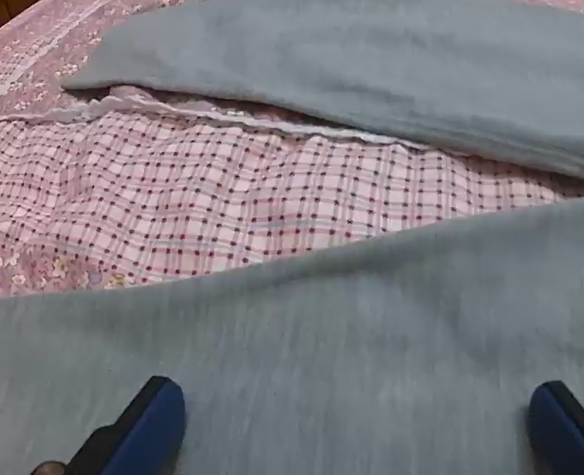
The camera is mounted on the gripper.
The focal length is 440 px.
(1) How far away does pixel [368, 408] sit from the point where this was shot? Reply in plain English.
Solution: Depth: 4.5 in.
(2) What's the straight distance from pixel [99, 404] over to pixel [458, 318]? Reply in plain English.
Solution: Around 4.7 in.
(3) Between pixel [159, 21] and pixel [99, 404], which is further from where the shot was taken? Reply in plain English.
Solution: Pixel [159, 21] is deeper.
